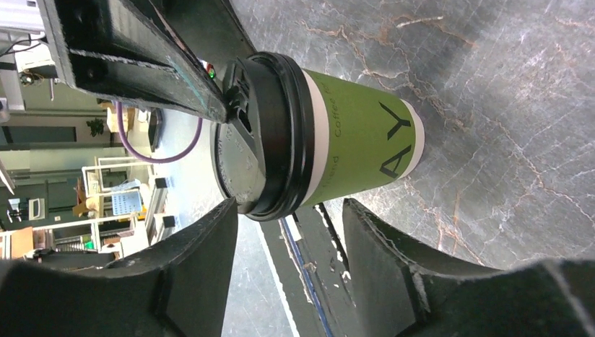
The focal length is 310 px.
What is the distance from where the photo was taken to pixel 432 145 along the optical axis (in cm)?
20.2

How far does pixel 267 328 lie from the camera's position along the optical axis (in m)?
0.397

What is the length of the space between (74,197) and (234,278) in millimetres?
5443

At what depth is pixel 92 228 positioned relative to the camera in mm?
3261

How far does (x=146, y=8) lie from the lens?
142mm

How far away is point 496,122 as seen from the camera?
0.170 m

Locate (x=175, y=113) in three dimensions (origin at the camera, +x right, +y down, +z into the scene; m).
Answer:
(-0.264, -0.118, 0.668)

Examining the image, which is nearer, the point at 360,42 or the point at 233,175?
the point at 233,175

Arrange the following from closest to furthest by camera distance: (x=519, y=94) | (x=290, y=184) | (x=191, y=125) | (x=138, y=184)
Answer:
(x=290, y=184) → (x=519, y=94) → (x=191, y=125) → (x=138, y=184)

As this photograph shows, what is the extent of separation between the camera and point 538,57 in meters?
0.154

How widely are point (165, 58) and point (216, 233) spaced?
0.099 m

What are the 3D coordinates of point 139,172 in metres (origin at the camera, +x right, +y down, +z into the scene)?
(-2.049, 0.046, 4.007)

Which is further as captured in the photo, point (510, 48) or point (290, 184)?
point (510, 48)

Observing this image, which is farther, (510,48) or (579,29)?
(510,48)

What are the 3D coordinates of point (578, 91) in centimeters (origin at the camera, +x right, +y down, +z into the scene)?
(12.7, -3.5, 14.3)

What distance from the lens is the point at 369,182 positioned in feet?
0.580

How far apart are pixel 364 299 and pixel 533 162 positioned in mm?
119

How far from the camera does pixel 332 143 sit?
5.62 inches

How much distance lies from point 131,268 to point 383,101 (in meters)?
0.152

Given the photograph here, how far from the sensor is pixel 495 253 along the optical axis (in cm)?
17.5

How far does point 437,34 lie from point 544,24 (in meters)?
0.055

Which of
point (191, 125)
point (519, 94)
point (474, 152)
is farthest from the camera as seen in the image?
point (191, 125)

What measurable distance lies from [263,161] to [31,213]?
5.850 m
